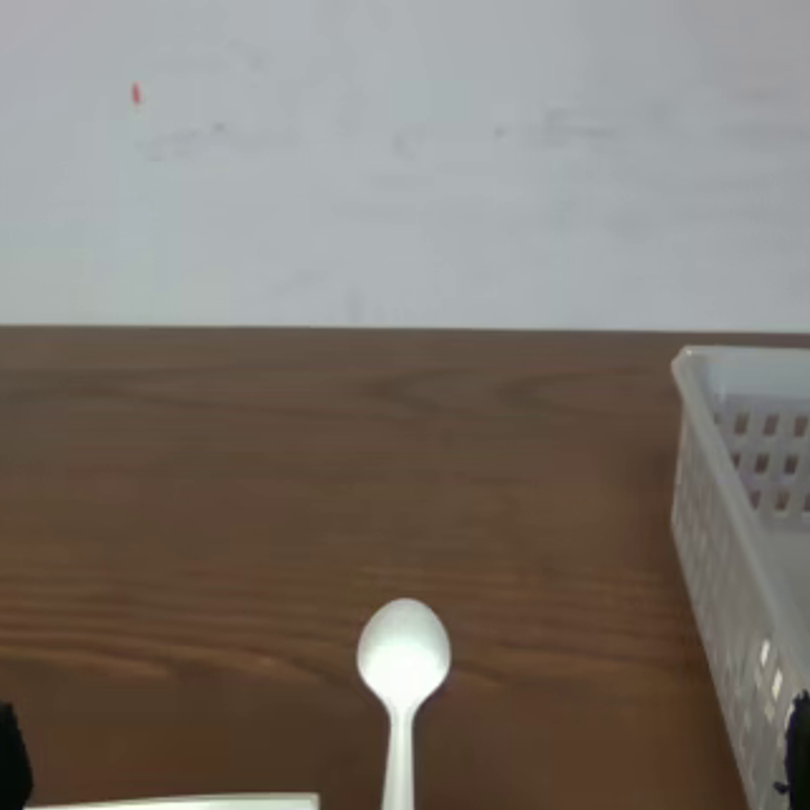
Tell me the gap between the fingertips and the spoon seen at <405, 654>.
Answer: About 22.7cm straight-line.
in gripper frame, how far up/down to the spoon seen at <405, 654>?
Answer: You'd move 13.7cm down.
